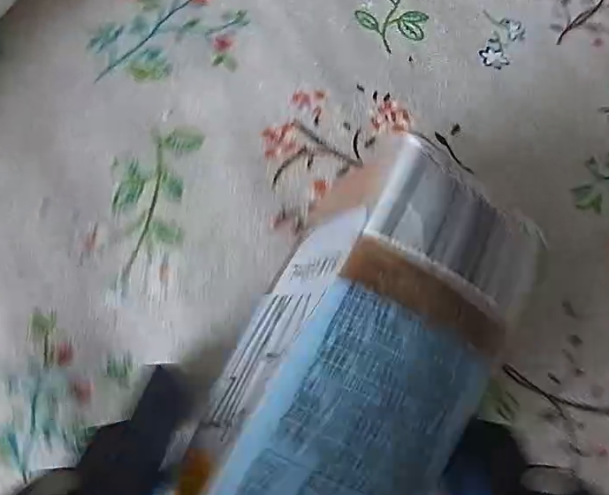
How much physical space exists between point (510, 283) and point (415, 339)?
23 mm

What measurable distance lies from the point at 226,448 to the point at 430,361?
38 mm

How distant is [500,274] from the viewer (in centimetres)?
9.3

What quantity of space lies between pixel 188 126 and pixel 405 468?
101 millimetres

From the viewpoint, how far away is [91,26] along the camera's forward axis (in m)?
0.145

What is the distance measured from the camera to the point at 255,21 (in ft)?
0.493

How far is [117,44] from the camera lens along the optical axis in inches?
5.70

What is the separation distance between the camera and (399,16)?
0.509 feet

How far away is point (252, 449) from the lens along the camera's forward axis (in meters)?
0.084

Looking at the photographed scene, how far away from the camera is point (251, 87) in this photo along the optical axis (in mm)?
145

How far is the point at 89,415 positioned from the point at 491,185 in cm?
12.1

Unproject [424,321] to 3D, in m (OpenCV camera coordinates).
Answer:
(0.019, 0.012, 0.086)

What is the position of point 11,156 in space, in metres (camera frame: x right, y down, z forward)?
(-0.081, -0.025, 0.133)

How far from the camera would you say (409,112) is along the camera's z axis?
14.7cm

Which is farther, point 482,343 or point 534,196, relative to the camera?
point 534,196

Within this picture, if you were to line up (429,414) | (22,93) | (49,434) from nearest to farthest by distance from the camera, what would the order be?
1. (429,414)
2. (49,434)
3. (22,93)

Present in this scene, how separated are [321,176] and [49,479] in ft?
0.318

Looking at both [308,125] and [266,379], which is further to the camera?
[308,125]

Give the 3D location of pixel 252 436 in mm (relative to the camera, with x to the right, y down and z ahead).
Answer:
(-9, 31, 85)

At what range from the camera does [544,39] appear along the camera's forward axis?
15.9 centimetres

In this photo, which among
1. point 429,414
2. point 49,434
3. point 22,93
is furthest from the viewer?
point 22,93

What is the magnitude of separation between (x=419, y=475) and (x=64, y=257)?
98 millimetres

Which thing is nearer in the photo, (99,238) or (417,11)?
(99,238)
